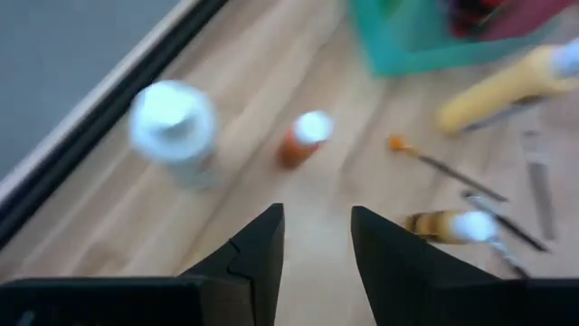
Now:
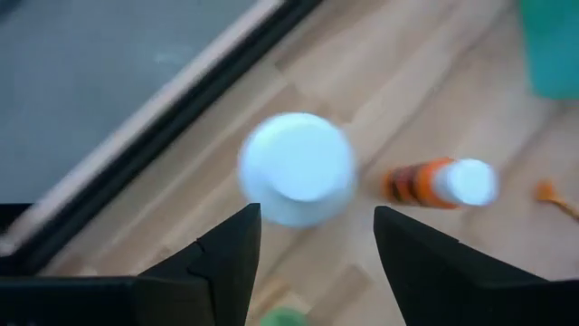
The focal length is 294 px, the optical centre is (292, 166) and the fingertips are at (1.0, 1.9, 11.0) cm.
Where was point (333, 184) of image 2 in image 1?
[188, 111]
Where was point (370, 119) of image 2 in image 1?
[258, 109]
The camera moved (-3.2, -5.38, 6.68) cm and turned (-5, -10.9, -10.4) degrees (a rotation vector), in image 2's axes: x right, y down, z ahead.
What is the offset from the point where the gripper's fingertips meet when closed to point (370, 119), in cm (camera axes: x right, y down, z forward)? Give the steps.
Same point in image 1: (258, 109)
Lens distortion: small
Without the rotation = (258, 109) rotated by (5, 10.9, 10.4) degrees = (327, 82)
Disparity in x = 327 - 370 = -43 px
Pixels from centre = 327 - 292 = 35 px
Depth = (focal length · move right - pixels from centre · move ahead) / disparity = (294 · (-3.2) - 35 · 6.68) / (-43) = (-940.8 - 233.8) / (-43) = -1174.6 / (-43) = 27.3 cm
Right of the camera = (x - centre x) · depth / focal length = (370 - 292) · 27.3 / 294 = 7.2 cm
Down from the camera = (y - centre y) · depth / focal length = (119 - 166) · 27.3 / 294 = -4.4 cm
From the fingertips = (right, down, depth) - fingertips = (7.2, -4.4, 27.3) - (1.0, 1.9, 11.0) = (6.2, -6.3, 16.3) cm
If I closed now, would that point be between the fingertips? no
